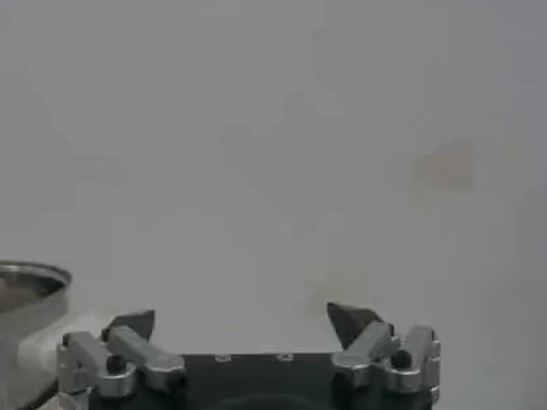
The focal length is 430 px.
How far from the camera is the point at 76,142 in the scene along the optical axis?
60.0cm

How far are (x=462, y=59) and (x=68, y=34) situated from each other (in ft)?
1.76

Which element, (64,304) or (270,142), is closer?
(64,304)

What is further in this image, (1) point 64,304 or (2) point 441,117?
(2) point 441,117

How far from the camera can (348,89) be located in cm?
57.9

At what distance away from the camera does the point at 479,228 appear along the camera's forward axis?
1.933 ft

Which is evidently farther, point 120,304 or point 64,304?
point 120,304

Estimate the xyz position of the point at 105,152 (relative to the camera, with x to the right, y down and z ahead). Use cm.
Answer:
(-24.5, -7.6, 59.9)

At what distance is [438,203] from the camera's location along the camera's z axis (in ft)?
1.93

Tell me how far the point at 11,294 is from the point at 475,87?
1.992ft

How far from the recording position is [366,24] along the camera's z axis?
572 mm

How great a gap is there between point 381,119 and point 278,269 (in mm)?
241

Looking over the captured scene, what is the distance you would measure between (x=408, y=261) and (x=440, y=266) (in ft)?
0.14

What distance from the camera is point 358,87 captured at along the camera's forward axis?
578mm

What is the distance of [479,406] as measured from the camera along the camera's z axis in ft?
1.97

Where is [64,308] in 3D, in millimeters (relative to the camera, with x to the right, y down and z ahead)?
(-170, 84, 329)

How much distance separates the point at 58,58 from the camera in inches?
23.33

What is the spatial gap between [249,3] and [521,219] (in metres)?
0.45

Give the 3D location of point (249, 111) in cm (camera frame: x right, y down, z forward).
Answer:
(-3.4, -12.6, 58.5)

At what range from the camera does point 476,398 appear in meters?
0.60

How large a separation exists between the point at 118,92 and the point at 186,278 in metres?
0.28
